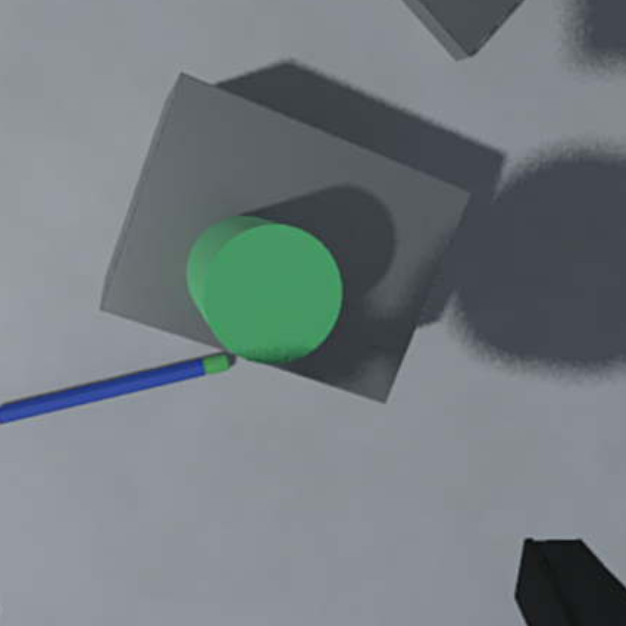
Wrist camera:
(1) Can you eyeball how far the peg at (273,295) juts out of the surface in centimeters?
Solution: 4.4 cm
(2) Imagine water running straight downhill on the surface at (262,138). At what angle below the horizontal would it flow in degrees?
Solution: 0 degrees
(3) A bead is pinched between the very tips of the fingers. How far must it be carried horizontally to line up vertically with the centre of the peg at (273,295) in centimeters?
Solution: 3.6 cm
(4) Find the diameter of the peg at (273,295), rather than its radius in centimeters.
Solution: 3.3 cm
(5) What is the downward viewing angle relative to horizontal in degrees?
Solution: 72 degrees
